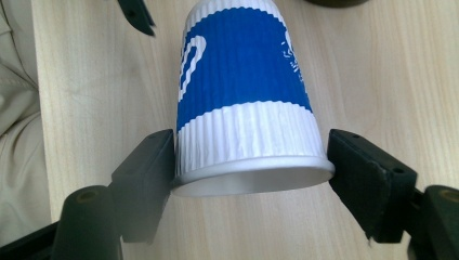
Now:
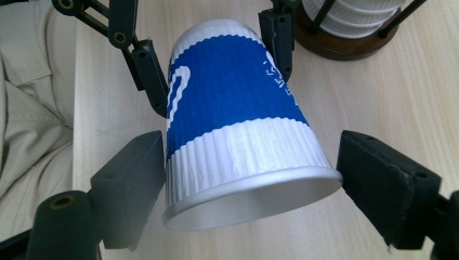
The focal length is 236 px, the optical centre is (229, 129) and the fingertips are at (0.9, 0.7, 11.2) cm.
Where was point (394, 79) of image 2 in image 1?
[389, 28]
